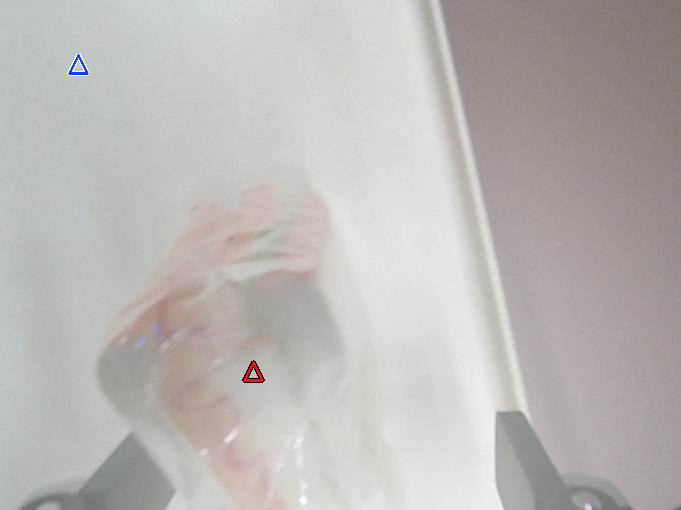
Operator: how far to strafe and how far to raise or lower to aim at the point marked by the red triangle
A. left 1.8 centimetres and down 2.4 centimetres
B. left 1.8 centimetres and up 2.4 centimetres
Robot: B
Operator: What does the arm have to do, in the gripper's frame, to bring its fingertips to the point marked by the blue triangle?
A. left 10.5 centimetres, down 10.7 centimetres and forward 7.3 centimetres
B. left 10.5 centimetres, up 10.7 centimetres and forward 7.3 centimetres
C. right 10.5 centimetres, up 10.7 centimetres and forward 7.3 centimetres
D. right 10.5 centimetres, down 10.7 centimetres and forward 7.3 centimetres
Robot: B
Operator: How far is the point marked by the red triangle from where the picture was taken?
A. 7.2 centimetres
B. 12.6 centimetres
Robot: B
